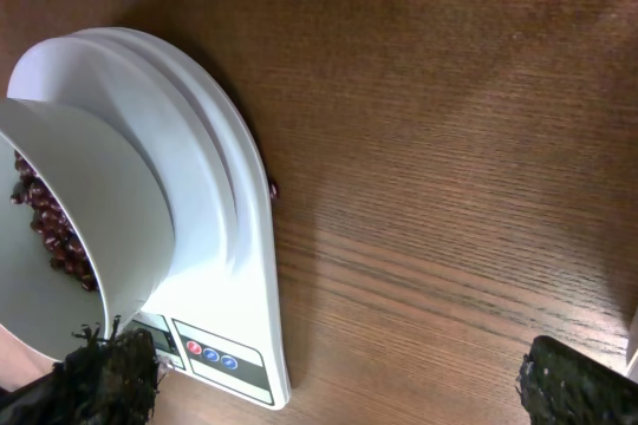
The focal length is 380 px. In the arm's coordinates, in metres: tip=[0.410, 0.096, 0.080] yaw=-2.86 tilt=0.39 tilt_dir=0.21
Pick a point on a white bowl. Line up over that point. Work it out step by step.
White bowl: at (92, 170)
Spot straight below the gripper: (421, 219)
Gap right in the image ≈ -0.107 m
Gap up in the image ≈ 0.028 m
Image right, in the arm's axes = (cos(yaw), sin(yaw)) = (cos(-2.86), sin(-2.86)) = (-0.961, -0.278)
Image up, in the arm's axes = (-sin(yaw), cos(yaw)) = (0.278, -0.961)
Move = gap right · image right + gap up · image up = -0.107 · (-0.961, -0.278) + 0.028 · (0.278, -0.961) = (0.111, 0.003) m
Target = tip + move = (0.410, 0.096) + (0.111, 0.003) = (0.521, 0.099) m
Distance to move = √(0.111² + 0.003²) = 0.111 m
Lined up already (within 0.02 m)? 0.111 ≥ 0.02, so no
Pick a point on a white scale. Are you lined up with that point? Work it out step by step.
White scale: at (110, 71)
Spot straight below the gripper: (421, 219)
Gap right in the image ≈ -0.125 m
Gap up in the image ≈ 0.060 m
Image right, in the arm's axes = (cos(yaw), sin(yaw)) = (cos(-2.86), sin(-2.86)) = (-0.961, -0.278)
Image up, in the arm's axes = (-sin(yaw), cos(yaw)) = (0.278, -0.961)
Move = gap right · image right + gap up · image up = -0.125 · (-0.961, -0.278) + 0.060 · (0.278, -0.961) = (0.137, -0.023) m
Target = tip + move = (0.410, 0.096) + (0.137, -0.023) = (0.547, 0.073) m
Distance to move = √(0.137² + (-0.023)²) = 0.139 m
Lined up (within 0.02 m)? 0.139 ≥ 0.02, so no
